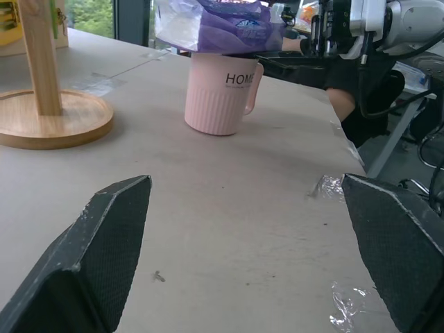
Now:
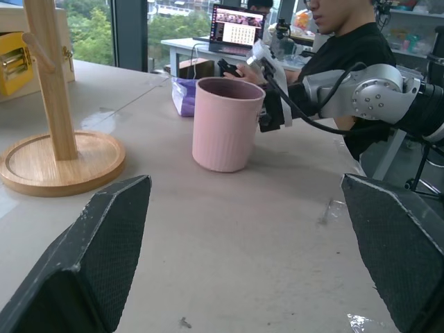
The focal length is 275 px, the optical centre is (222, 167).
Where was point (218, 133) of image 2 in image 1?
[210, 99]
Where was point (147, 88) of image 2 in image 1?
[143, 60]
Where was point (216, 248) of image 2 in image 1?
[199, 210]
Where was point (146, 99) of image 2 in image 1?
[141, 69]
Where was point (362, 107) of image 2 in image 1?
moved
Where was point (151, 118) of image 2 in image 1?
[144, 87]
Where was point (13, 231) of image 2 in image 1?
out of view
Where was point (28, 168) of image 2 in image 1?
[7, 119]
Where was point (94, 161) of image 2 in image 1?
[79, 119]
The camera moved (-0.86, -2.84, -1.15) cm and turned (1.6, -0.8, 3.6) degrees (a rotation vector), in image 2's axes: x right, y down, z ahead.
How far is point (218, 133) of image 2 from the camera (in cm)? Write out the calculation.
In image 1: (210, 99)
Lens distortion: small
Without the rotation = (210, 99) rotated by (-1.6, 0.8, -3.6) degrees = (210, 108)
Shift in y = 108 - 133 = -25 px
Pixels from centre = 108 - 167 = -59 px
Depth = (focal length * move down - pixels from centre * move ahead) / shift = (275 * (-2.84) - (-59) * (-1.15)) / (-25) = (-781 - 67.85) / (-25) = -848.85 / (-25) = 34.0 cm
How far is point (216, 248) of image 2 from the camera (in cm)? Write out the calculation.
In image 1: (199, 210)
Lens distortion: small
Without the rotation = (199, 210) rotated by (-1.6, 0.8, -3.6) degrees = (206, 219)
Shift in y = 219 - 248 = -29 px
Pixels from centre = 219 - 167 = 52 px
Depth = (focal length * move down - pixels from centre * move ahead) / shift = (275 * (-2.84) - 52 * (-1.15)) / (-29) = (-781 - (-59.8)) / (-29) = -721.2 / (-29) = 24.9 cm
